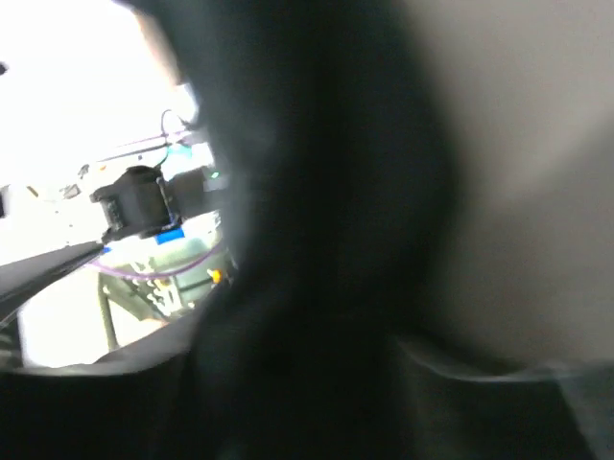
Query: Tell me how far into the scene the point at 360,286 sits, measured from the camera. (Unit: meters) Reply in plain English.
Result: I'd say 0.106 m.
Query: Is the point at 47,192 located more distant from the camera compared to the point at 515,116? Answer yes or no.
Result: Yes.
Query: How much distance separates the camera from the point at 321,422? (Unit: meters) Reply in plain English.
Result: Roughly 0.112 m.
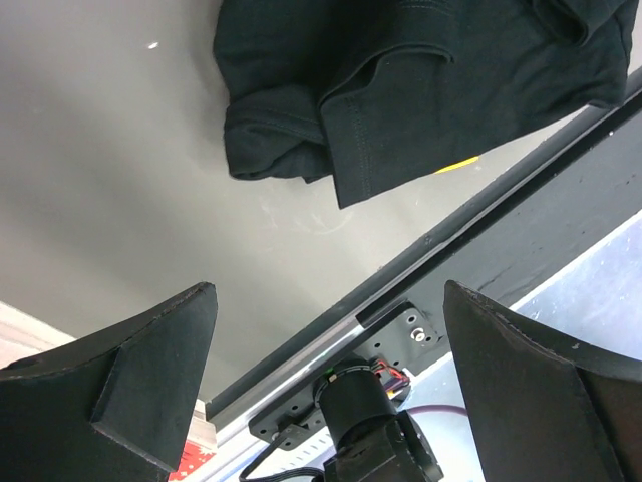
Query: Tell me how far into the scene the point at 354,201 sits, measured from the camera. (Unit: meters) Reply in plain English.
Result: I'd say 0.236 m.
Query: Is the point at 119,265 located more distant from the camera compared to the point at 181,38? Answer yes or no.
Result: Yes.
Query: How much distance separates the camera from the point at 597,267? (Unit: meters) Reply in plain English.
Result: Roughly 0.427 m.
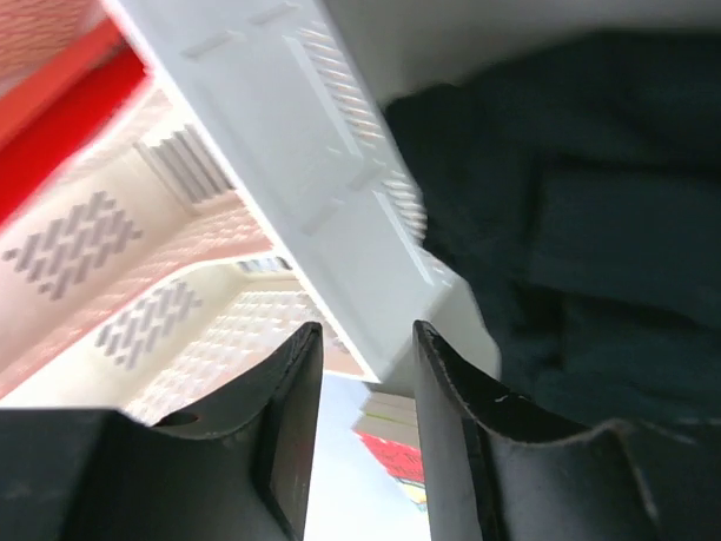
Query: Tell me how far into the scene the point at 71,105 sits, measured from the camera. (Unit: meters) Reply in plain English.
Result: I'd say 0.188 m.
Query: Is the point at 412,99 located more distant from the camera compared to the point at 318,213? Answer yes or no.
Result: No.
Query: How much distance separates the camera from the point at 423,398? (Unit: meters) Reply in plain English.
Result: Roughly 0.119 m.
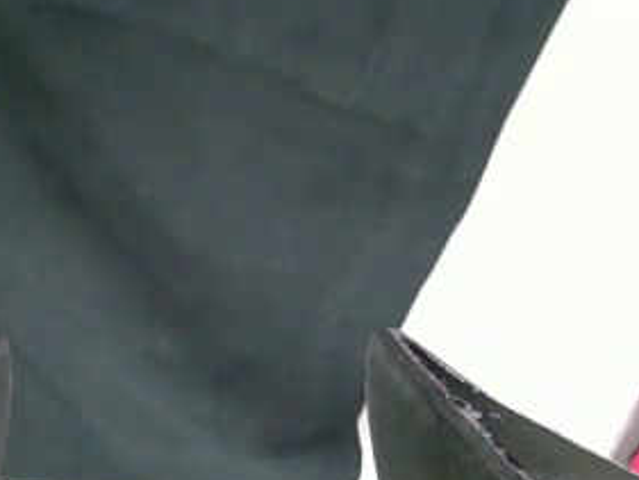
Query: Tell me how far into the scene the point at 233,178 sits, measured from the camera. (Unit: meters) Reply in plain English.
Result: I'd say 0.223 m.
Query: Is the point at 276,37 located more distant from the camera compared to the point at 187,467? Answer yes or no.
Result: No.
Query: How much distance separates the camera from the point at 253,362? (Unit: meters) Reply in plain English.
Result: Roughly 0.259 m.
